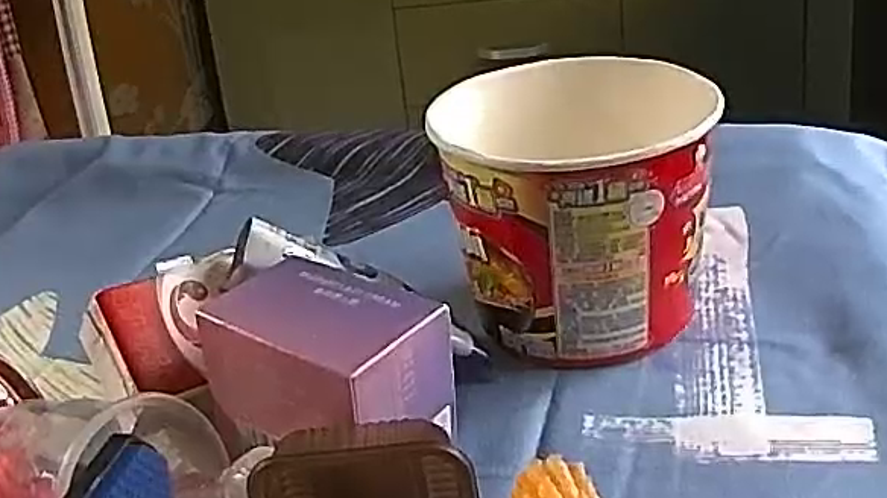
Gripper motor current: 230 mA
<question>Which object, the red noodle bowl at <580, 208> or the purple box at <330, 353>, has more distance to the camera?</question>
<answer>The red noodle bowl</answer>
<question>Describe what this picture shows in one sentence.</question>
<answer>A red instant noodle tub stands on a blue tablecloth beside a purple box, a brown plastic tray and other packaging, with cabinets in the background.</answer>
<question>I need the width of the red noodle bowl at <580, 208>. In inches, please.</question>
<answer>4.2 in</answer>
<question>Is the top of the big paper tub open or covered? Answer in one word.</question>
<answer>Open</answer>
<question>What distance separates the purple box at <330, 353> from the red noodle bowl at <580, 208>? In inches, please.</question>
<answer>4.7 in</answer>
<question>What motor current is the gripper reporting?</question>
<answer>230 mA</answer>
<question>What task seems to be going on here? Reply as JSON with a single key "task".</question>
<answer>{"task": "clearing or sorting clutter on a table"}</answer>
